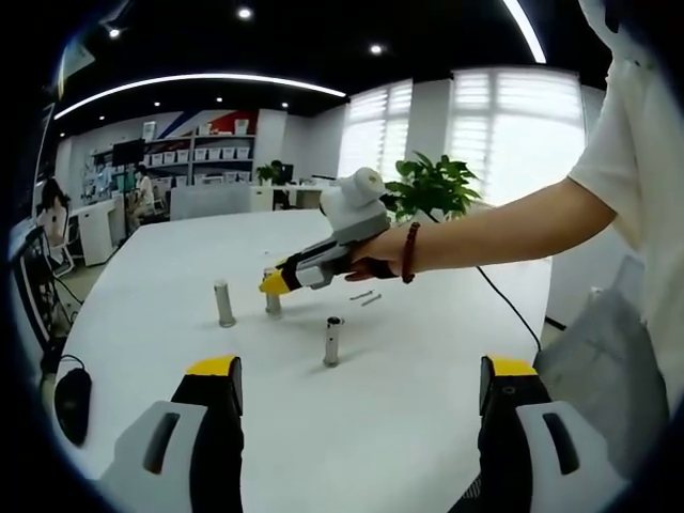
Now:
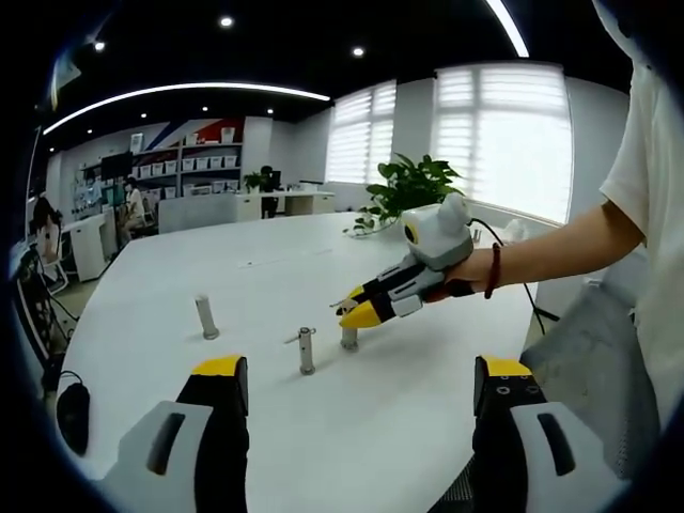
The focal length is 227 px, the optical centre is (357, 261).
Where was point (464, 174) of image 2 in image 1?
[480, 176]
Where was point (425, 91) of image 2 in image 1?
[442, 92]
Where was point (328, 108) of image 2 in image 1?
[343, 104]
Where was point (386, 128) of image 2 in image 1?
[401, 127]
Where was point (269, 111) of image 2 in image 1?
[284, 105]
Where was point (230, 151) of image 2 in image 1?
[243, 142]
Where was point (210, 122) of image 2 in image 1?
[223, 113]
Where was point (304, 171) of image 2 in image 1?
[317, 166]
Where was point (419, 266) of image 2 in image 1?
moved
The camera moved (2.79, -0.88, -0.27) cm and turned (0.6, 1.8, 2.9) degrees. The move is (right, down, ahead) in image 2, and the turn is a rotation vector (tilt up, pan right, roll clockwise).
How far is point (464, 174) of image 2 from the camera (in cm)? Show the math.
Same point in image 1: (480, 176)
Lens distortion: too large to triangulate
Depth by eye ≈ 219.1 cm
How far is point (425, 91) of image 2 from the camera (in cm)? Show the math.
Same point in image 1: (442, 92)
Lens distortion: too large to triangulate
Depth by eye ≈ 225.3 cm
